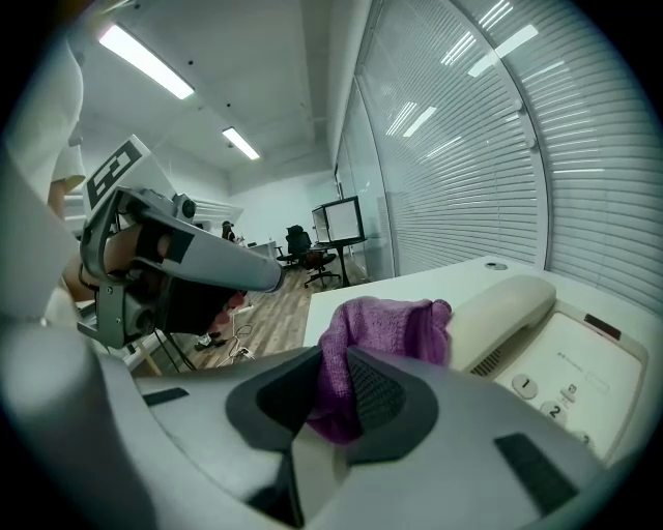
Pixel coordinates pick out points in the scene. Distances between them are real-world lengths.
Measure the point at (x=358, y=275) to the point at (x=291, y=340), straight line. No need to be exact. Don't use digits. six feet
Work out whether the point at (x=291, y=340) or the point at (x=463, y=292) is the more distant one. the point at (x=291, y=340)
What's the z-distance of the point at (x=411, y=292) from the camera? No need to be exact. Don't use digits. one foot
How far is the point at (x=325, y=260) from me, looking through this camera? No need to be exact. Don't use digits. eight feet
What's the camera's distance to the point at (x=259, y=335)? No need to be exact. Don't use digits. five feet
